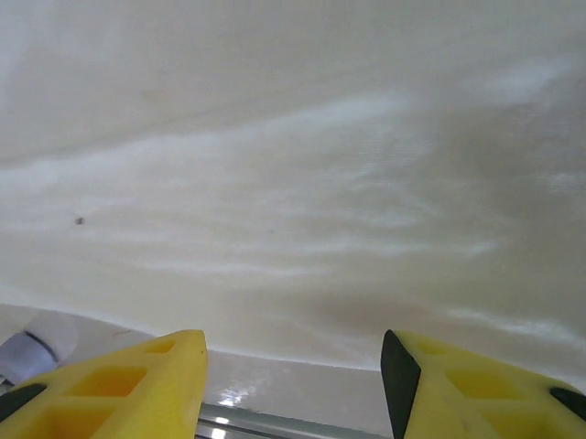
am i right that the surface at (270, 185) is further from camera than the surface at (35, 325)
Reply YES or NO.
NO.
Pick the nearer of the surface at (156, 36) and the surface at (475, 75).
The surface at (475, 75).
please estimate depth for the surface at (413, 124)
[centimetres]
About 8.1 cm.
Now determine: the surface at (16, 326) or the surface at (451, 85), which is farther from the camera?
The surface at (16, 326).
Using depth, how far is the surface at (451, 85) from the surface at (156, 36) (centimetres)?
About 7.4 cm.
